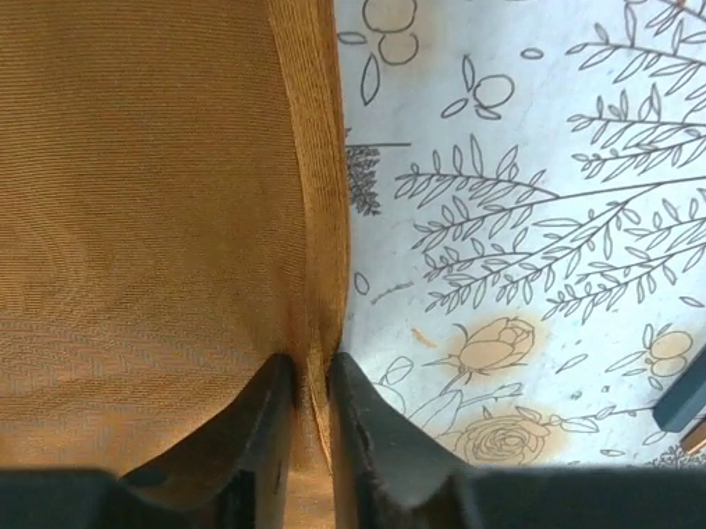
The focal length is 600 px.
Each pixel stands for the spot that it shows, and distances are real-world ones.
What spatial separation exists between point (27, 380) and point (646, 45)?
15.0 cm

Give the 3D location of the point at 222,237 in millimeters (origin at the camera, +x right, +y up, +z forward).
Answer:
(-27, 5, 122)

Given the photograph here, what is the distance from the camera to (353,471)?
79mm

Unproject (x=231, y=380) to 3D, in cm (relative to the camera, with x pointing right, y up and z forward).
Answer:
(-3.0, -2.9, 14.7)

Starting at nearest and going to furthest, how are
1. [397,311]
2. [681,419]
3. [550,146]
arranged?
[550,146], [397,311], [681,419]

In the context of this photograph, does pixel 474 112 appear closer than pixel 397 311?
Yes

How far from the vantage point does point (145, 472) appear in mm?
74

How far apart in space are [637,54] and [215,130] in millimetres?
76

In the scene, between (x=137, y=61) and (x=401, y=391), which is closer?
(x=137, y=61)

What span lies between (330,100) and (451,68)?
0.072 feet

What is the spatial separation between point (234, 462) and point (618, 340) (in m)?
0.109

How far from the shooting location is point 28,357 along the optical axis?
5.40 inches

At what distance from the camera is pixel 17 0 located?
0.094 meters

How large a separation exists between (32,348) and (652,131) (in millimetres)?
140

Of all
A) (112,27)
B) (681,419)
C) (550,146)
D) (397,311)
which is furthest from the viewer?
(681,419)

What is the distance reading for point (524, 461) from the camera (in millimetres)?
178

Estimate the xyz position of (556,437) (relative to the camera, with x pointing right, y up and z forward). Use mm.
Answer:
(57, -49, 172)

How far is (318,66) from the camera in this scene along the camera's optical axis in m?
0.103

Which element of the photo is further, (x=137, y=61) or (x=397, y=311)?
(x=397, y=311)

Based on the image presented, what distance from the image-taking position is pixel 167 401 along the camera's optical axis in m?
0.149

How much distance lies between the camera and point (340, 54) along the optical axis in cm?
10.5

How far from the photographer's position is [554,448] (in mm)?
176
